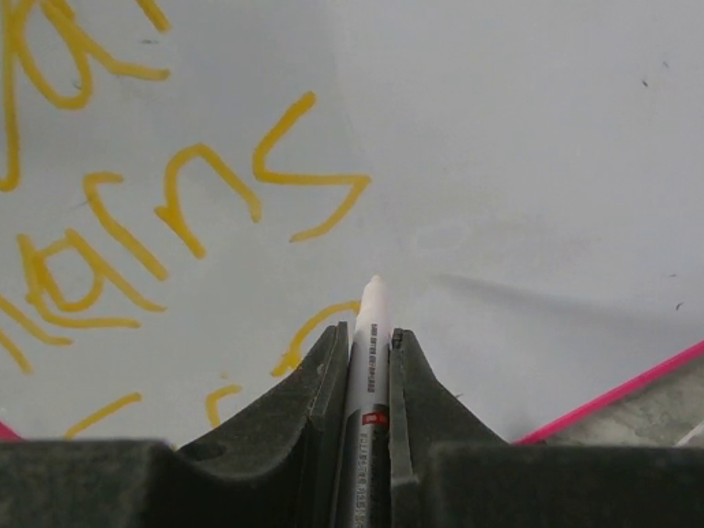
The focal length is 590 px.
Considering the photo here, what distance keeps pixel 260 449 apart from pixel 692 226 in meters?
0.22

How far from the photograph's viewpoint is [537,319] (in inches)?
9.61

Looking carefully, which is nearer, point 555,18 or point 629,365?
point 555,18

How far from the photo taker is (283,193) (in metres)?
0.21

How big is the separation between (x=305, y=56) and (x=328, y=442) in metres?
0.13

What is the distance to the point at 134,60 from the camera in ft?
0.59

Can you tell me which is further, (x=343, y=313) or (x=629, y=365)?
(x=629, y=365)

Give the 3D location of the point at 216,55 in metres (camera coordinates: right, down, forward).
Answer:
(-0.040, -0.063, 0.182)

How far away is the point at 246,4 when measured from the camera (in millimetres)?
176

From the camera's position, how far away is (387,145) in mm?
204

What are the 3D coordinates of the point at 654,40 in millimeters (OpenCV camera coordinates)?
(103, -76, 194)

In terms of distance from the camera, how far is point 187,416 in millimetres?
244

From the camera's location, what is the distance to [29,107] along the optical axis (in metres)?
0.18

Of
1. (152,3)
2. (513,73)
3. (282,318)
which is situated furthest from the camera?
(282,318)

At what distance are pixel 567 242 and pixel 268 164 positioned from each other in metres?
0.12

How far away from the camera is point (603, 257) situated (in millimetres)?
233

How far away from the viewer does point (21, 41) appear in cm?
17.3

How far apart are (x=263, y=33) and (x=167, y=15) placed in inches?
1.07

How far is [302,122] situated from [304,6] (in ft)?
0.12

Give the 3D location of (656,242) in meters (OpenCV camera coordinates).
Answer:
(0.124, -0.009, 0.232)

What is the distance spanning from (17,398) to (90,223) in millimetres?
82

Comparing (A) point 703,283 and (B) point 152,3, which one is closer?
(B) point 152,3

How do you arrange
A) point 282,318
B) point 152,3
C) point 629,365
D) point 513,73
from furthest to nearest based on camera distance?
point 629,365 → point 282,318 → point 513,73 → point 152,3
